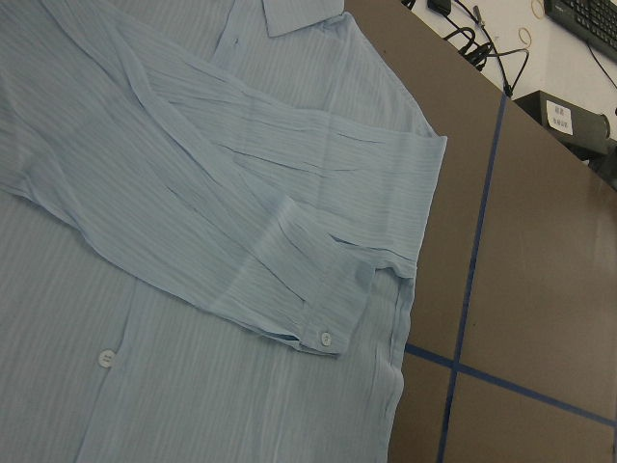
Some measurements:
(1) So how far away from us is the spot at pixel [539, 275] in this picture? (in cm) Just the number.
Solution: 65.2
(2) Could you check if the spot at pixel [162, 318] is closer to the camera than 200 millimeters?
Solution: Nope.
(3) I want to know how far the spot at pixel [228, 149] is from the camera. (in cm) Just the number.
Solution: 40.9
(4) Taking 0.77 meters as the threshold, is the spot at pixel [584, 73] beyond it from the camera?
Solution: Yep.
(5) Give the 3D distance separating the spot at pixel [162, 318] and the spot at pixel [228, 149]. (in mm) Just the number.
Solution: 159
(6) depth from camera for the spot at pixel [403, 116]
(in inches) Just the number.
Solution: 21.1
